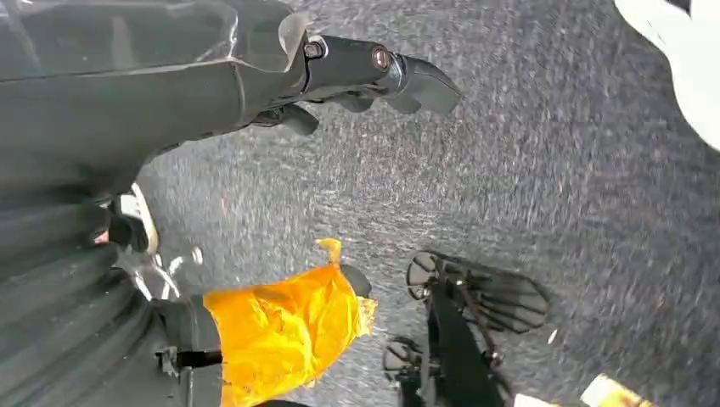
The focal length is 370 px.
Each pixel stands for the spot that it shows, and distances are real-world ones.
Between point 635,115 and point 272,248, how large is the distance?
1.834ft

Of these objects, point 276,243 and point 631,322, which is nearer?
point 631,322

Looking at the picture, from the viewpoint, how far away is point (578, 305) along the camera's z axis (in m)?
0.435

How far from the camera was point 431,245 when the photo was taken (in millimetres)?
512

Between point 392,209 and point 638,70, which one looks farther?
point 392,209

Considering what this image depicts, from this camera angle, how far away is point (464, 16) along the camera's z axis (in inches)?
17.35

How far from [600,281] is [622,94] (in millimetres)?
208

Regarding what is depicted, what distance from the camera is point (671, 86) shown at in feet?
1.184

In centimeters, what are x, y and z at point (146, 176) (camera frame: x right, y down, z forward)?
(-49.4, -7.4, 80.6)

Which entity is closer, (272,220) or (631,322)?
(631,322)

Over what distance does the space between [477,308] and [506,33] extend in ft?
1.117

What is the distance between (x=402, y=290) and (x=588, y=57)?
0.376 metres

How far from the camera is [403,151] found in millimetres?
508

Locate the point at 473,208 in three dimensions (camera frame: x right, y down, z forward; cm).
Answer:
(13.6, -0.2, 47.6)

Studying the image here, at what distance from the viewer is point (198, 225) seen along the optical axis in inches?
29.38

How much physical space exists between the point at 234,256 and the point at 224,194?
4.81 inches

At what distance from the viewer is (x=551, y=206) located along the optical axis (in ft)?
1.414

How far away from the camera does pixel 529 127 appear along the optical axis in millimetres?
428

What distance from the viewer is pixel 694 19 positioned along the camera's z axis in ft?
0.954

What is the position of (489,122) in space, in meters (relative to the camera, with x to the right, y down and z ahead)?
(0.148, -0.107, 0.448)

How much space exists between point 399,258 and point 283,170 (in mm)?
246
